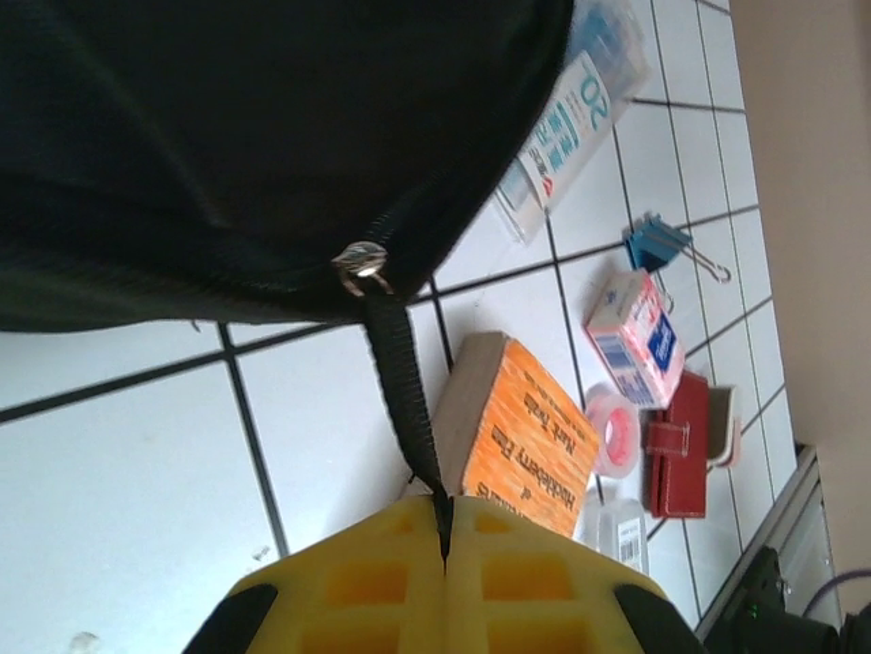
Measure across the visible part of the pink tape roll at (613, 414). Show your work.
Actual size ≈ 5.1 cm
Opposite edges: (609, 394), (621, 476)
Apparent size = sqrt((621 - 609)^2 + (476 - 394)^2) = 83 px
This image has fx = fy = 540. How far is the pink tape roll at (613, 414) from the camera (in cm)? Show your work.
Depth = focal length * actual size / apparent size = 540 * 5.1 / 83 = 33.2 cm
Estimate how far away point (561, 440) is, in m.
0.274
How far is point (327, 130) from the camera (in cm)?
20.7
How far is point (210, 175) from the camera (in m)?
0.179
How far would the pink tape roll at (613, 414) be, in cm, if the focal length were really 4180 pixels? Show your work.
Depth = focal length * actual size / apparent size = 4180 * 5.1 / 83 = 256.8 cm
